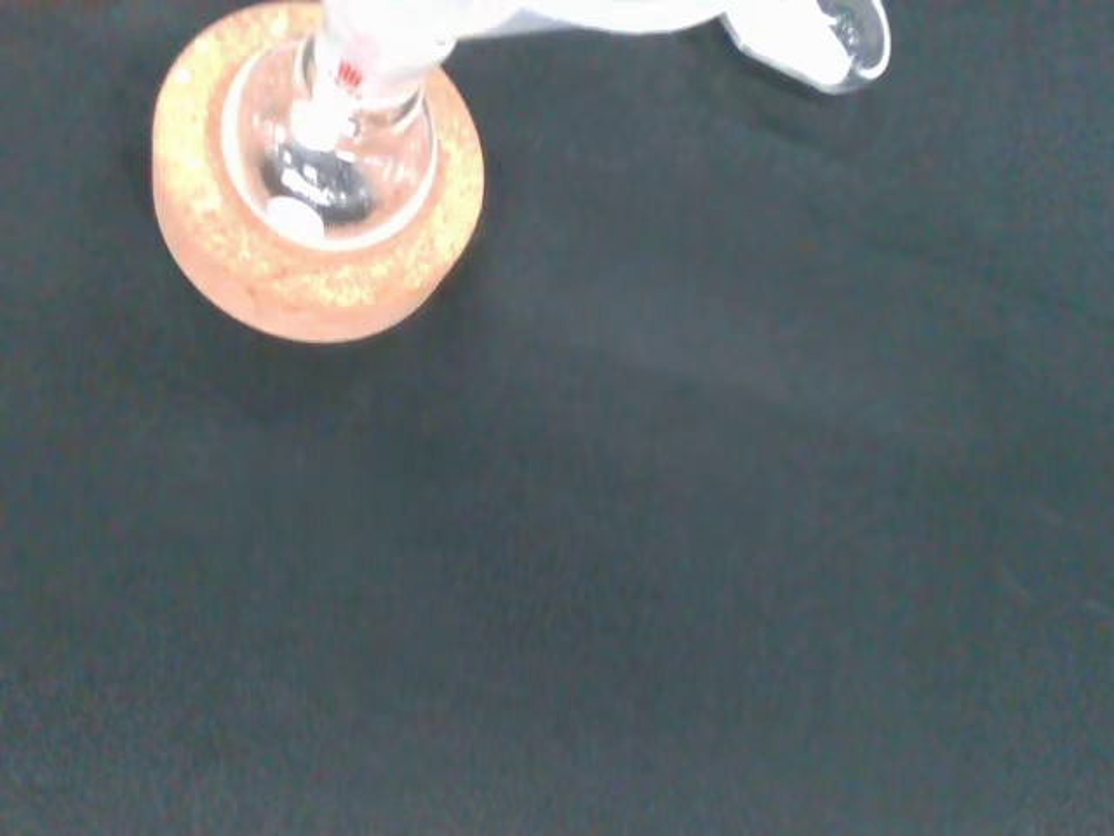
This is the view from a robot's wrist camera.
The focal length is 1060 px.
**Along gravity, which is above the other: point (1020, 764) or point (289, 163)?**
point (289, 163)

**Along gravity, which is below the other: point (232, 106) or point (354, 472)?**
point (354, 472)

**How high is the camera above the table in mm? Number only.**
274

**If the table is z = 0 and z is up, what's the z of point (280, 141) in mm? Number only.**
42

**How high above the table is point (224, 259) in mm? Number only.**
28

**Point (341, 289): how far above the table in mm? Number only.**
29

